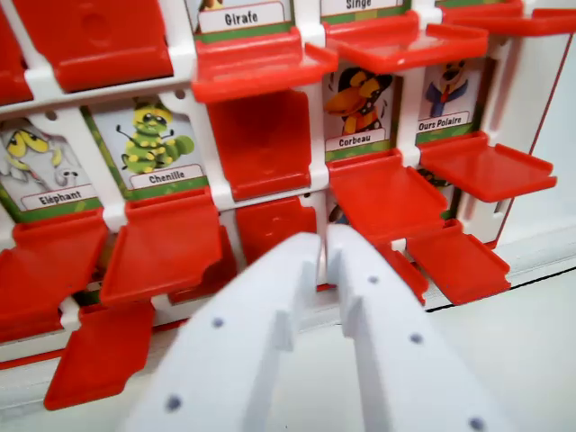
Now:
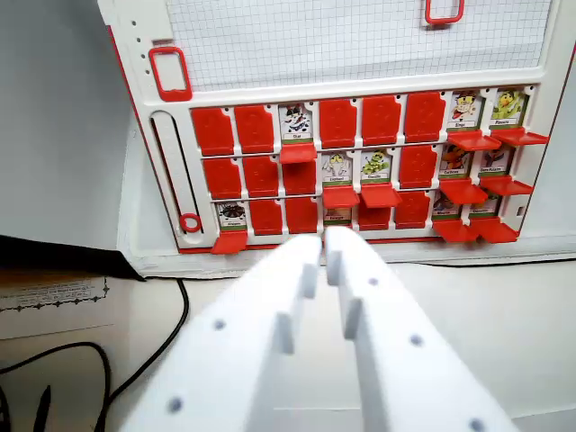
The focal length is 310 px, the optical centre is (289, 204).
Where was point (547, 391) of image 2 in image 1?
out of view
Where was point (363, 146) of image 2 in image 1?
[64, 94]
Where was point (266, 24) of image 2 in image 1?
out of view
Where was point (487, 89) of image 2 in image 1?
out of view
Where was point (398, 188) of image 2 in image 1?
[230, 200]
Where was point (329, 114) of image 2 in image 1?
out of view
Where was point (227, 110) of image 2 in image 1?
out of view
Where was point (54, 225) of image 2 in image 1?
out of view
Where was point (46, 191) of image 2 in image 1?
out of view
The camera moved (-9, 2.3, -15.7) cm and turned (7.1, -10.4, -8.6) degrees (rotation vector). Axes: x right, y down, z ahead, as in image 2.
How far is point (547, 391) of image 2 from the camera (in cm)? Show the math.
In image 1: out of view, so can't triangulate
Estimated depth ≈ 24.9 cm
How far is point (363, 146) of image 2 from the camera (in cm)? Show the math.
In image 1: (64, 94)
Lens distortion: small
Without the rotation = (64, 94) rotated by (-7.1, 10.4, 8.6) degrees = (160, 120)
Parallax in x = 160 − 363 = -203 px
Pixels from centre = 160 − 289 = -129 px
Depth = (focal length × move right − pixels from centre × move ahead) ÷ parallax = (310 × (-9) − (-129) × (-15.7)) ÷ (-203) = (-2790 − 2025.3) ÷ (-203) = -4815.3 ÷ (-203) = 23.7 cm
